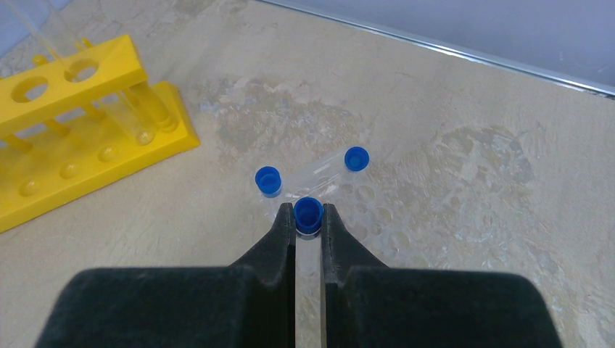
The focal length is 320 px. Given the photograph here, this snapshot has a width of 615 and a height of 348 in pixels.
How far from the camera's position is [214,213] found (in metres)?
0.247

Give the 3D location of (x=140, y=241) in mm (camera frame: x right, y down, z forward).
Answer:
(-133, 48, 239)

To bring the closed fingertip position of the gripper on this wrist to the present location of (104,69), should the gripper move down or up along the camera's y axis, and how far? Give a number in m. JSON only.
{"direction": "up", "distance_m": 0.085}

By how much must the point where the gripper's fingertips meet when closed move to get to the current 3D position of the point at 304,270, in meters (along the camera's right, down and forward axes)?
(-0.004, 0.049, 0.073)

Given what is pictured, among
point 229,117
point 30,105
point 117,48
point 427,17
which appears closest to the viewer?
point 30,105

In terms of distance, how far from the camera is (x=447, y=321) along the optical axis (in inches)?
1.23

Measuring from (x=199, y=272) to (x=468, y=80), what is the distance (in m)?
0.323

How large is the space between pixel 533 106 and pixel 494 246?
0.142 m

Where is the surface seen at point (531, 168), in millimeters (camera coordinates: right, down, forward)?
(176, -9, 251)

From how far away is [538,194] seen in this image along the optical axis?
0.241m

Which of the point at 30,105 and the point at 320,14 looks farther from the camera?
the point at 320,14

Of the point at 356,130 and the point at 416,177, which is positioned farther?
the point at 356,130

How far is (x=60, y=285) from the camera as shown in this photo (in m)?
0.227

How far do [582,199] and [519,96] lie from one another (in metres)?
0.104

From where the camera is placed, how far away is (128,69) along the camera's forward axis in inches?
7.78

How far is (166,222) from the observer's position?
0.246 metres

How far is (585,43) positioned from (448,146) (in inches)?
7.29

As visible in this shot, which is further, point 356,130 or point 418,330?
point 356,130

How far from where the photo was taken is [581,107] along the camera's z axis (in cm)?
27.6

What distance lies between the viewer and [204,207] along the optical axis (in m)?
0.250

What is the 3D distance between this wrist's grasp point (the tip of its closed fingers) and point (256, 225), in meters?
0.102

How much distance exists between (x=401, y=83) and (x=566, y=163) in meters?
0.151

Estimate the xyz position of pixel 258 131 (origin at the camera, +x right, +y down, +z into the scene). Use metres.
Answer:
(-0.049, -0.043, 0.281)

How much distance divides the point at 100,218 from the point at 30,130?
126mm

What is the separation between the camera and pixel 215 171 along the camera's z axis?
0.264m

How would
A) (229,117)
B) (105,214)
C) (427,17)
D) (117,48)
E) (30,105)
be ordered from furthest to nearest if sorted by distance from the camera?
(427,17) → (229,117) → (105,214) → (117,48) → (30,105)

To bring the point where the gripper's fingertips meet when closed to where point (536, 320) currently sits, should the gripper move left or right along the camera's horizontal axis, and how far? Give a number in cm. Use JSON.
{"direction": "right", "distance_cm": 2.4}
